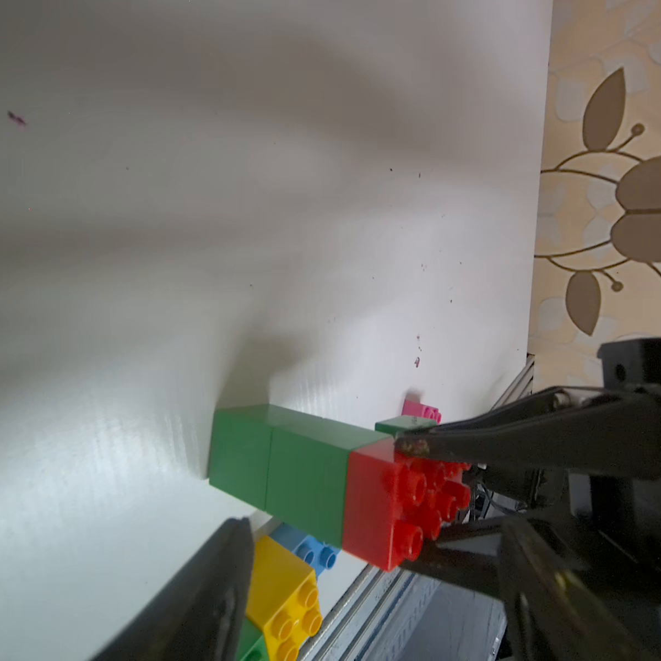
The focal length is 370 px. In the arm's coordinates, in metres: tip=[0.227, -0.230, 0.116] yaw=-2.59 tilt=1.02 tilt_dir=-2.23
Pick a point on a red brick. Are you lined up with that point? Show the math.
Red brick: pixel (378, 503)
Spot straight below the gripper: (170, 441)
Gap right in the image: about 0.025 m
Gap up in the image: about -0.009 m
Image right, in the arm's axes = (cos(yaw), sin(yaw)) = (cos(-2.59), sin(-2.59)) = (-0.852, -0.524)
Image up, in the arm's axes = (-sin(yaw), cos(yaw)) = (0.524, -0.852)
Move = gap right * image right + gap up * image up = 0.025 * (-0.852, -0.524) + (-0.009) * (0.524, -0.852) = (-0.026, -0.005) m
Goal = tip + move = (0.227, -0.230) + (-0.026, -0.005) = (0.201, -0.235) m
Length of the move = sqrt((-0.026)^2 + (-0.005)^2) = 0.026 m
Lined up (within 0.02 m)? 0.026 >= 0.02, so no
